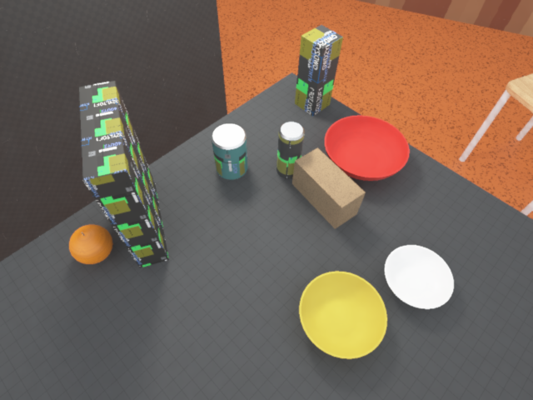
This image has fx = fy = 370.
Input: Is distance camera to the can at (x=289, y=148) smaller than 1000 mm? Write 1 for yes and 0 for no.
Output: 1
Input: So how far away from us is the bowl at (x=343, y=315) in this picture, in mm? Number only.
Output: 670
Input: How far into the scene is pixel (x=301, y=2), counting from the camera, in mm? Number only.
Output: 2721
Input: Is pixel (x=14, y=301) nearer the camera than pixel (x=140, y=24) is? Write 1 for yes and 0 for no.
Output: 1
